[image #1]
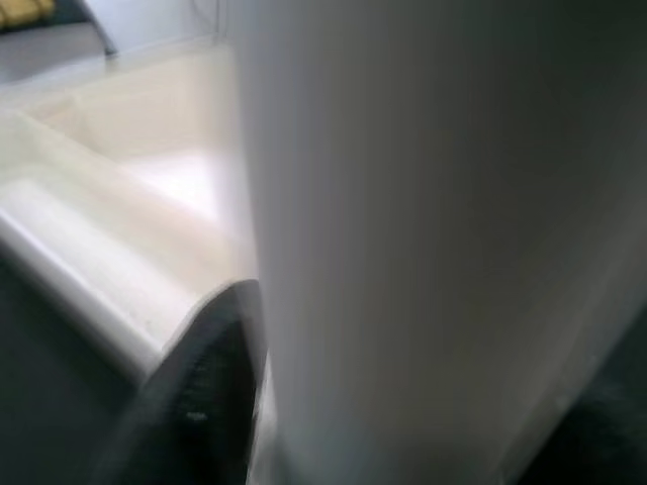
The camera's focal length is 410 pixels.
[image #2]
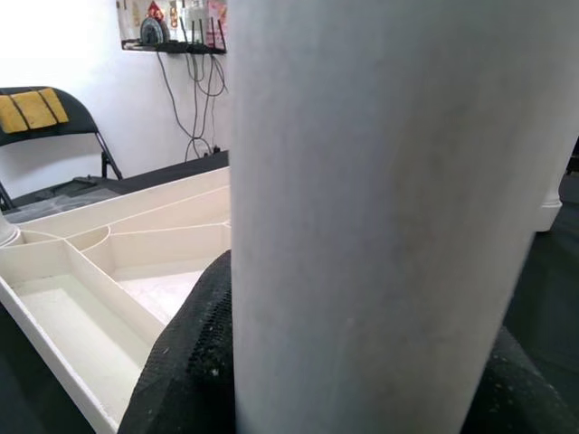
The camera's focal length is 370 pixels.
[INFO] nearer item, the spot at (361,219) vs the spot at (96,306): spot at (361,219)
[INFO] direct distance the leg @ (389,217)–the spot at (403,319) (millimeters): 17
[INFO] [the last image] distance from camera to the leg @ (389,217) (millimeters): 50
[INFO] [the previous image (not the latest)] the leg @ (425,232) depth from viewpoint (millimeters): 53
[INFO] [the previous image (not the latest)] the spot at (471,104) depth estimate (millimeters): 46
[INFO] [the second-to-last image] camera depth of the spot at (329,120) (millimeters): 53
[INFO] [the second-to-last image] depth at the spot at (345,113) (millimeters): 52
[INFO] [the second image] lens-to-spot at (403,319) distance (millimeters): 55
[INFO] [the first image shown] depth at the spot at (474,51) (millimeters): 43
